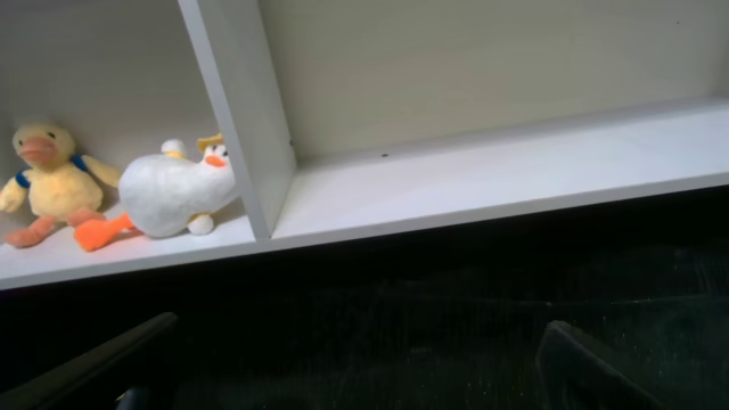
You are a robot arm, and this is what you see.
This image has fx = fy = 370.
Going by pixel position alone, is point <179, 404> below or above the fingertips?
below
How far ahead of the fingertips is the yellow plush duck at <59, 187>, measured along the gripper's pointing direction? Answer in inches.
11 inches
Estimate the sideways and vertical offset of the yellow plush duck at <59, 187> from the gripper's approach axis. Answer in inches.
left 13 inches, then down 4 inches
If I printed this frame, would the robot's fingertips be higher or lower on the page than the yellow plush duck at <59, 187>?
lower
